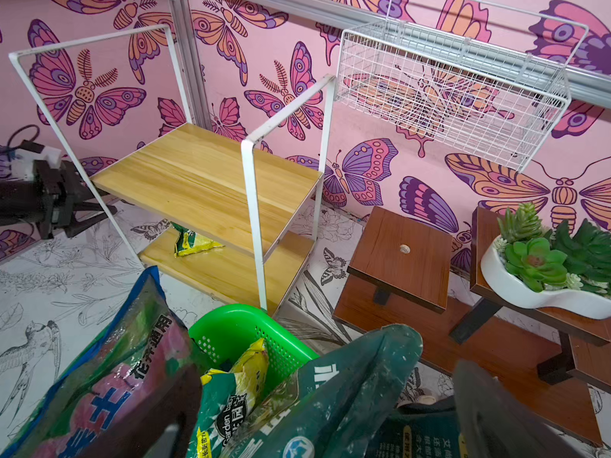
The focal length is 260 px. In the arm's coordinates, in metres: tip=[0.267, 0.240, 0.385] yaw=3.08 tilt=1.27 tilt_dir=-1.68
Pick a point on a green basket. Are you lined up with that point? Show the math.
Green basket: pixel (240, 319)
Spot straight below the gripper: (310, 435)
Offset right in the image ≈ -0.100 m
Offset up in the image ≈ 0.163 m
Image right, in the arm's axes = (cos(yaw), sin(yaw)) = (cos(3.08), sin(3.08)) = (-0.998, 0.062)
Image up, in the arm's axes = (-sin(yaw), cos(yaw)) = (-0.062, -0.998)
Move = offset right * image right + offset up * image up = -0.100 * (-0.998, 0.062) + 0.163 * (-0.062, -0.998) = (0.090, -0.169) m
Goal = tip + move = (0.267, 0.240) + (0.090, -0.169) = (0.357, 0.071) m
Length of the move = sqrt(0.090^2 + (-0.169)^2) = 0.191 m
Lined up (within 0.02 m)? 0.191 >= 0.02, so no
